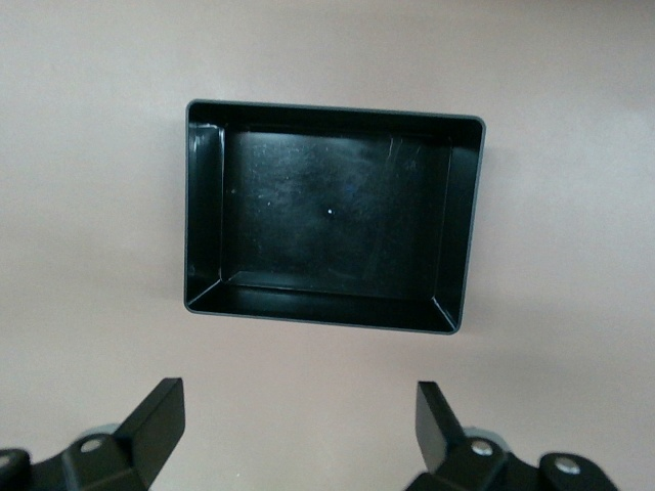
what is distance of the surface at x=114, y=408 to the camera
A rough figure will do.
The depth is 60 centimeters.
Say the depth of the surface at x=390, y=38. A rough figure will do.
Approximately 50 centimeters.
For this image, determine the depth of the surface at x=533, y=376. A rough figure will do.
I'd say 55 centimeters.
